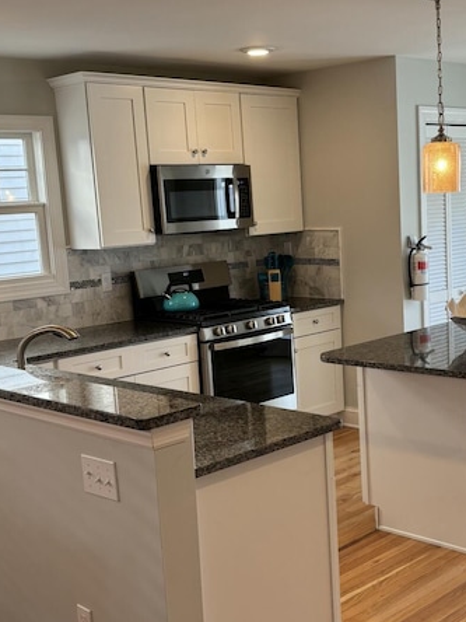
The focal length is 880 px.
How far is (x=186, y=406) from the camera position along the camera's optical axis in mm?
2222

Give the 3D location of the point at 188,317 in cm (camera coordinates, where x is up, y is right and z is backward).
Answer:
(-4, -26, -526)

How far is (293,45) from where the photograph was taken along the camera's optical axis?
4.87 metres

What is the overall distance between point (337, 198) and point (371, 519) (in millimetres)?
2462

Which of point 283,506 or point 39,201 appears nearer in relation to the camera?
point 283,506

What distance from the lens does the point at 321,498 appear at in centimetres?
272

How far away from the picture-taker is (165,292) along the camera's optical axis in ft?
18.5

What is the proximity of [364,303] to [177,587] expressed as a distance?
147 inches

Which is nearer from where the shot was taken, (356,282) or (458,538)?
(458,538)

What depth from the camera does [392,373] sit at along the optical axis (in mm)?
3901

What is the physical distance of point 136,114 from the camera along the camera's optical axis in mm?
5144

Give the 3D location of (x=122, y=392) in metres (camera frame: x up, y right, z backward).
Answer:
(-0.23, -0.30, -2.46)

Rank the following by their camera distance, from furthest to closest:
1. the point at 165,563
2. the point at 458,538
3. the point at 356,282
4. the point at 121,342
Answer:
the point at 356,282 > the point at 121,342 > the point at 458,538 > the point at 165,563

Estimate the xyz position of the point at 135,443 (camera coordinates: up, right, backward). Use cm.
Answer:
(-33, -24, -221)

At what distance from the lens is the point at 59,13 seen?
3824mm

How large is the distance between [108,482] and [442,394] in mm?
1864

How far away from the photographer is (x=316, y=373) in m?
5.77

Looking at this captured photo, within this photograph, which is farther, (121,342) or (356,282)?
(356,282)

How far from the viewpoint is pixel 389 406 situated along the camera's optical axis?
395 centimetres

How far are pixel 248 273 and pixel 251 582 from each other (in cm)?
384

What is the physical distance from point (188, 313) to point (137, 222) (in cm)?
64

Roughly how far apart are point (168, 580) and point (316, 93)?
169 inches

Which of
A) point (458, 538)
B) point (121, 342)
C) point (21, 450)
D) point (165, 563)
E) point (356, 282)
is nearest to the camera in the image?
point (165, 563)
